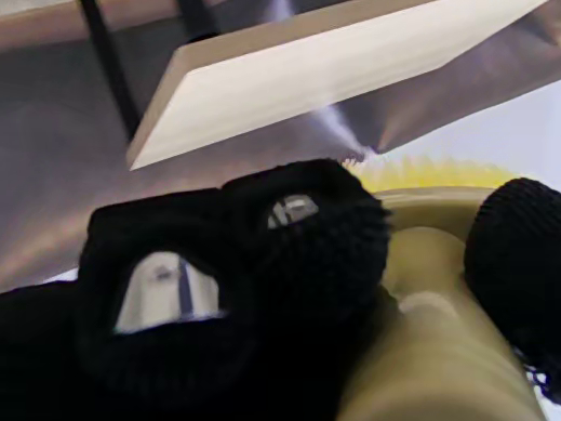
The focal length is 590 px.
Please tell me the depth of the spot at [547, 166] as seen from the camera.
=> 61.5 centimetres
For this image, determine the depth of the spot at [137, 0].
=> 48.7 centimetres
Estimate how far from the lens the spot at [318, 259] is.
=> 6.5 centimetres
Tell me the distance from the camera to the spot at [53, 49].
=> 44.7 centimetres
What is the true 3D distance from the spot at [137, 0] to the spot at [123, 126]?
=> 12.0 centimetres
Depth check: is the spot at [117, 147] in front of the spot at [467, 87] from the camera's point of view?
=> Yep
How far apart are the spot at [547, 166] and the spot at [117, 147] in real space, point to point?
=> 41.2 centimetres
